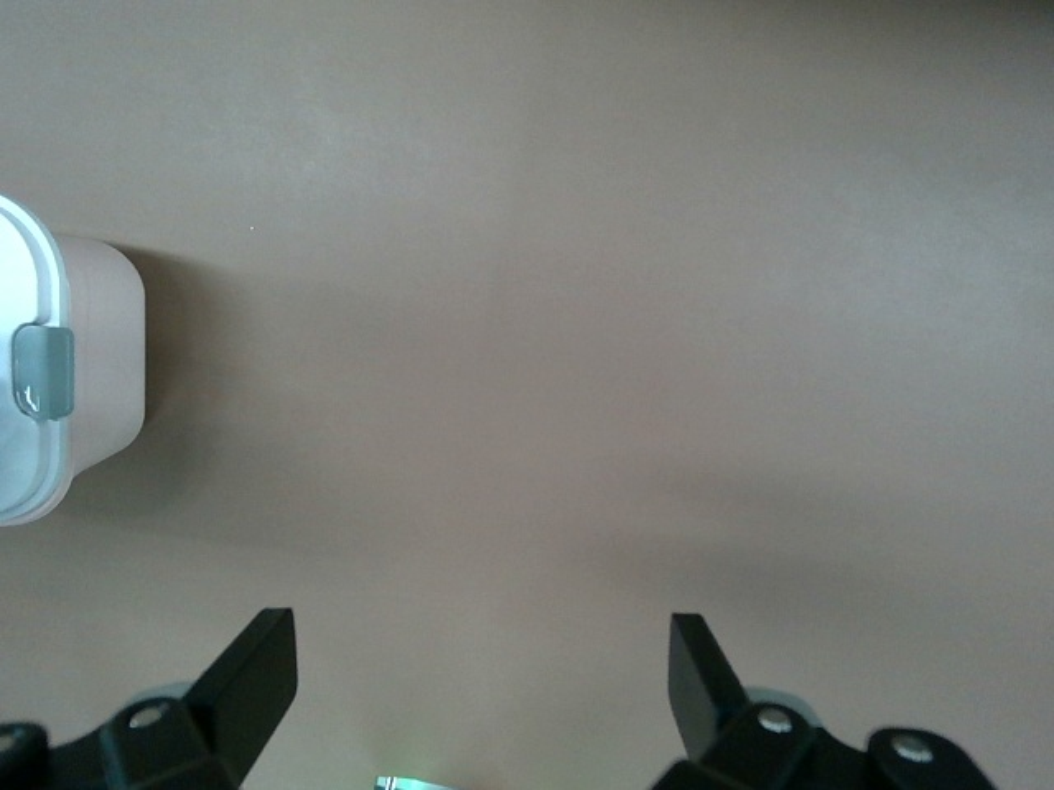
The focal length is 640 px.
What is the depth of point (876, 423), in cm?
58.6
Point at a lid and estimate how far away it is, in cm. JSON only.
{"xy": [35, 288], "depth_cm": 43.8}
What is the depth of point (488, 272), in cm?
57.2
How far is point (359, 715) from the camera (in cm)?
65.5
